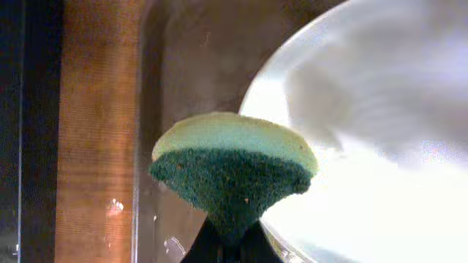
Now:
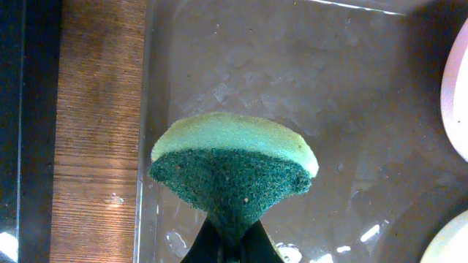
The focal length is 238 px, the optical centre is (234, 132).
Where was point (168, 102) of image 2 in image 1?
[163, 111]
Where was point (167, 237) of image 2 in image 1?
[165, 244]
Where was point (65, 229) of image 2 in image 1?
[67, 237]
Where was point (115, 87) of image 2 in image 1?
[113, 98]
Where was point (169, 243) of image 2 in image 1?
[167, 250]
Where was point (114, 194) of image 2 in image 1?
[113, 201]
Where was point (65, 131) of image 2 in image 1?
[67, 141]
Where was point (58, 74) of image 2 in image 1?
[61, 88]
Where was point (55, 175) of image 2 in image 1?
[57, 183]
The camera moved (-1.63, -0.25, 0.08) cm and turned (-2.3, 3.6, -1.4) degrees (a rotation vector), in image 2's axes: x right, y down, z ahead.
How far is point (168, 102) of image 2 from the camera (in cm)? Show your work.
Same point in image 1: (163, 111)
Lens distortion: small
Without the rotation = (163, 111) rotated by (2.3, -3.6, 1.4) degrees = (147, 99)
Shift in x = 147 - 168 = -21 px
Pixels from centre = 147 - 234 = -87 px
Depth = (focal length * move right - pixels from centre * move ahead) / shift = (238 * (-1.63) - (-87) * 0.08) / (-21) = (-387.94 - (-6.96)) / (-21) = -380.98 / (-21) = 18.1 cm
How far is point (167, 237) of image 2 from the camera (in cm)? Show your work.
Same point in image 1: (165, 244)
Lens distortion: small
Without the rotation = (165, 244) rotated by (2.3, -3.6, 1.4) degrees = (147, 233)
Shift in x = 147 - 167 = -20 px
Pixels from centre = 147 - 234 = -87 px
Depth = (focal length * move right - pixels from centre * move ahead) / shift = (238 * (-1.63) - (-87) * 0.08) / (-20) = (-387.94 - (-6.96)) / (-20) = -380.98 / (-20) = 19.0 cm
